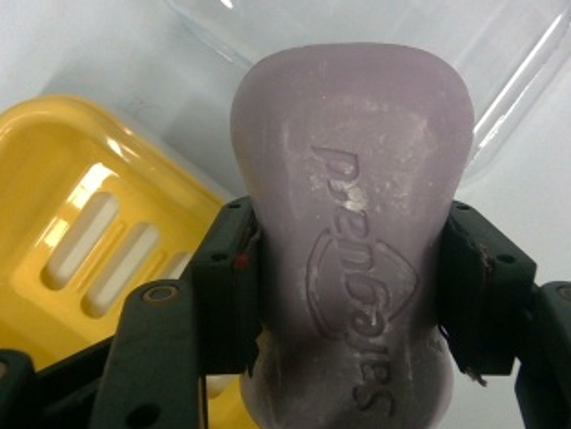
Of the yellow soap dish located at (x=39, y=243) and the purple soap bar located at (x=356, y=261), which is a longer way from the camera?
yellow soap dish
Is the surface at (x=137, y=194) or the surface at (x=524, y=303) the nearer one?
surface at (x=524, y=303)
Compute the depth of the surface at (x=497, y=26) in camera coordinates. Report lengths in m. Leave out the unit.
0.138
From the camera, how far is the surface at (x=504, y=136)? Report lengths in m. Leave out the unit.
0.144
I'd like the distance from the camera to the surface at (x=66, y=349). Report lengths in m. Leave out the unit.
0.148
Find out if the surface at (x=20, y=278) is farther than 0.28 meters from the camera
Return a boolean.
False
